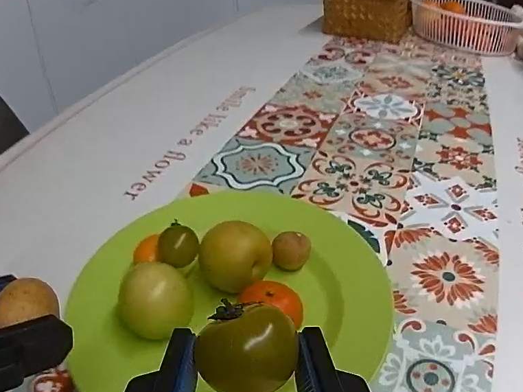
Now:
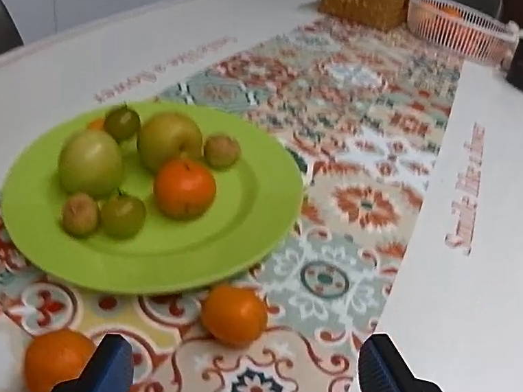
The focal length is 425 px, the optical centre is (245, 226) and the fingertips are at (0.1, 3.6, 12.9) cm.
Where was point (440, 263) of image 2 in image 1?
out of view
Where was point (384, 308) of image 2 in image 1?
out of view
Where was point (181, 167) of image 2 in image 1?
[262, 295]
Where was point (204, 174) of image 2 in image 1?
[286, 293]
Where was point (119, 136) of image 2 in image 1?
[179, 264]
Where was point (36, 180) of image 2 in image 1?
[95, 319]
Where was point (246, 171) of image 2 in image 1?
[323, 269]
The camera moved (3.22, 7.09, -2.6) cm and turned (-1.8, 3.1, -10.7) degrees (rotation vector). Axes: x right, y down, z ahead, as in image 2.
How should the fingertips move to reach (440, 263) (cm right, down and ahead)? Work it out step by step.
Match in image 1: out of view, so can't triangulate
Depth by eye ≈ 28.7 cm
Right of the camera ≈ 14.2 cm
Down from the camera ≈ 2.7 cm
Offset = (right, down, depth) − fingertips = (14.2, 2.7, 28.7) − (0.1, 3.6, 12.9) = (14.1, -0.9, 15.8) cm
If I closed now, would that point be between the fingertips? no
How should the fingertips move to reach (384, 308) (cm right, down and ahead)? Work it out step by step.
Match in image 1: out of view, so can't triangulate
Depth by eye ≈ 25.4 cm
Right of the camera ≈ 8.7 cm
Down from the camera ≈ 5.2 cm
Offset = (right, down, depth) − fingertips = (8.7, 5.2, 25.4) − (0.1, 3.6, 12.9) = (8.6, 1.6, 12.5) cm
If I closed now, would that point be between the fingertips? no
